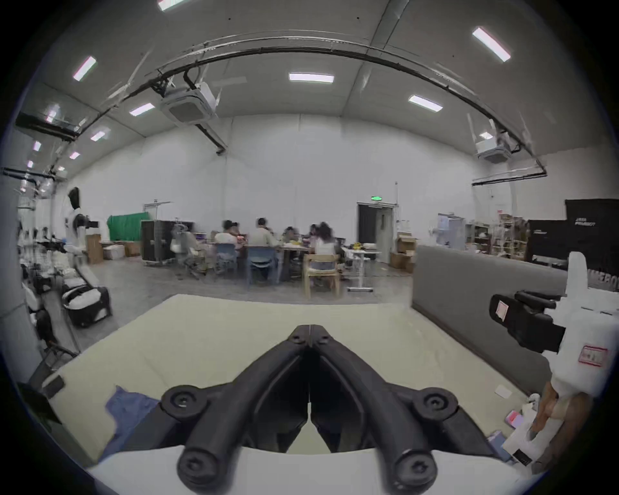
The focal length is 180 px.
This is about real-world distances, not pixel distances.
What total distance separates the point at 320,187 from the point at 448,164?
245.12 inches

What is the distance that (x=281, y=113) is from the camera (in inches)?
221.45

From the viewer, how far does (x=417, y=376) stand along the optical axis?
56.1cm

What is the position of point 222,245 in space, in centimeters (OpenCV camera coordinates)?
(-168.8, -5.8, 327.8)

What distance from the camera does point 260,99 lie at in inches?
185.12

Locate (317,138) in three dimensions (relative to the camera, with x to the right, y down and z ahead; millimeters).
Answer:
(256, -3929, 5811)

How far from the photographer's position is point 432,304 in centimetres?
106.3

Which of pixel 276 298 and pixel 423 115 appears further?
pixel 423 115

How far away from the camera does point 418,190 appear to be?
6208mm

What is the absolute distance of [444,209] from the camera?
636.6 cm

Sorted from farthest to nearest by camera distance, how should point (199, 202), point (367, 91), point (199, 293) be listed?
point (199, 202) → point (367, 91) → point (199, 293)

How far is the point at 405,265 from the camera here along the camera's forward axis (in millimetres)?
5317

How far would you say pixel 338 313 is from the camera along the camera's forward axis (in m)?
1.253

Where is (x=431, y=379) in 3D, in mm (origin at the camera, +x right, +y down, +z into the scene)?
(509, 548, 522)

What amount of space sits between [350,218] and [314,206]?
51.56 inches

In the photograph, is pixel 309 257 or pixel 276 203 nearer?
pixel 309 257

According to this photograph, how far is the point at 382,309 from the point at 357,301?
154.6cm

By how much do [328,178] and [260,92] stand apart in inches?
149.19

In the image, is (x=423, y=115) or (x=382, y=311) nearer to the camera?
(x=382, y=311)

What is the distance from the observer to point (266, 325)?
1.022 m

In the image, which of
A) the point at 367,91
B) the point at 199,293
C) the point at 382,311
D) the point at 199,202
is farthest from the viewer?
the point at 199,202

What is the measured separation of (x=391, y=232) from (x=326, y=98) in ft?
17.424

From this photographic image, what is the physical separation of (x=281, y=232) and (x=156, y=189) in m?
5.701
